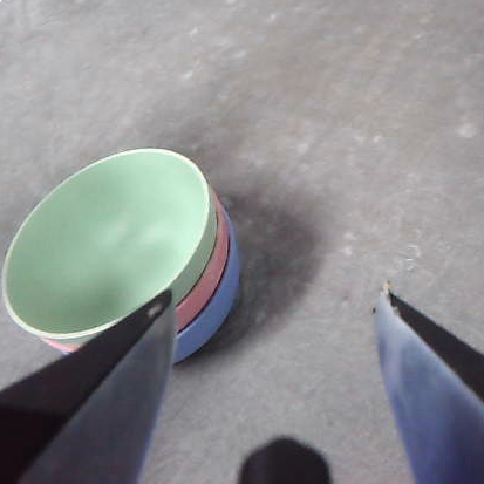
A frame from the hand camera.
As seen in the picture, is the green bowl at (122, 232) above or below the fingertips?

above

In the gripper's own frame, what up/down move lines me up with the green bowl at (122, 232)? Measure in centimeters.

down 10 centimeters

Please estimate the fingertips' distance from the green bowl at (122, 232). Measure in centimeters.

31 centimeters

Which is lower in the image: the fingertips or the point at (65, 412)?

the point at (65, 412)

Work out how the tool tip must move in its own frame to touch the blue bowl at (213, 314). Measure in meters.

left 0.04 meters, down 0.13 meters, forward 0.19 meters

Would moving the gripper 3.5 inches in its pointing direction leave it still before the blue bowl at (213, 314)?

yep

